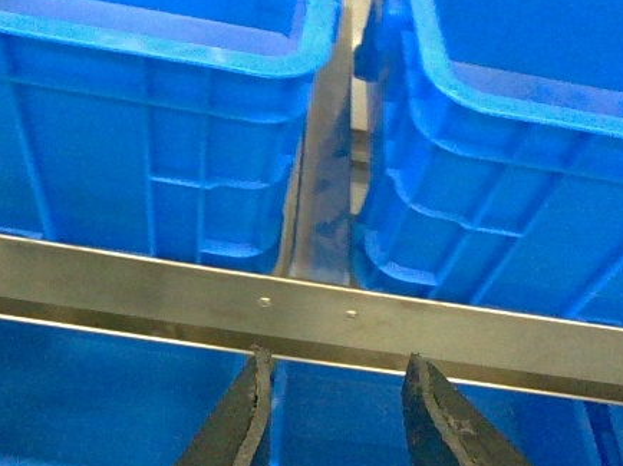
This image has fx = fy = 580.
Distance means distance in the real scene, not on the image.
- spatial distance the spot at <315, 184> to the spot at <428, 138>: 131 millimeters
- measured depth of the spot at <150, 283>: 358 millimeters
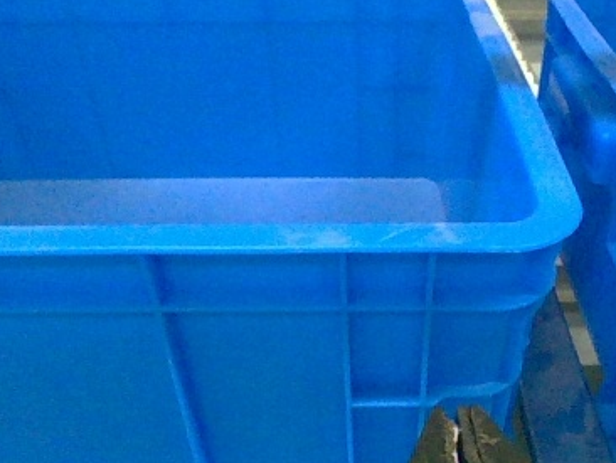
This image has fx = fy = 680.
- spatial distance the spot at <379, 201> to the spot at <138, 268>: 322 millimeters
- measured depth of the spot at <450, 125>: 488 millimeters
